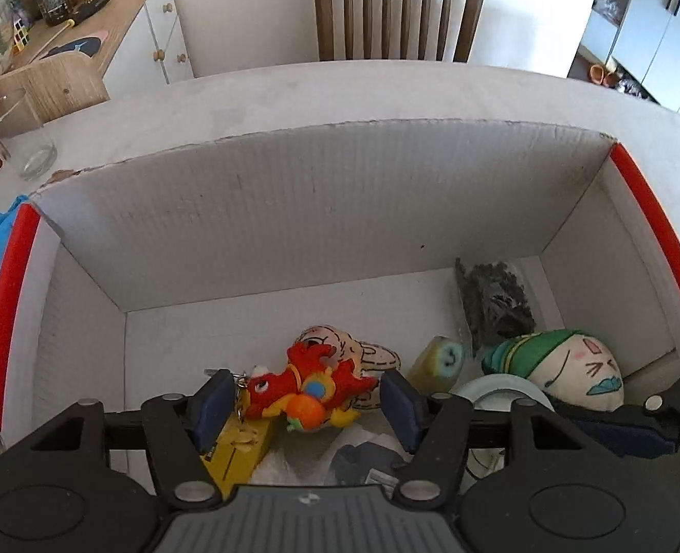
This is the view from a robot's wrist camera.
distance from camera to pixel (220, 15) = 0.78 m.
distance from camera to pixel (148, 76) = 0.51 m.
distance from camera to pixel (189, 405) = 0.10 m.
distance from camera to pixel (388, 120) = 0.14 m.
